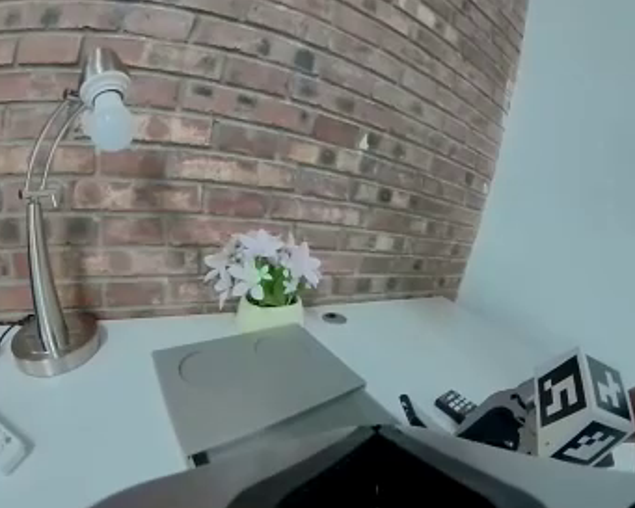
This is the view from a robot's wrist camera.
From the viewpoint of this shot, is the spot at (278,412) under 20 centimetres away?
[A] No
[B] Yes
[A] No
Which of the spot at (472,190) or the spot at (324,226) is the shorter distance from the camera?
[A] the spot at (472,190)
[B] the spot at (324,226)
[B] the spot at (324,226)
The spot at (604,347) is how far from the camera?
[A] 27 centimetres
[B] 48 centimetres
[B] 48 centimetres
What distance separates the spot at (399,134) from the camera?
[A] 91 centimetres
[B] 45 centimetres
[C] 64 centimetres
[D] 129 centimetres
[C] 64 centimetres
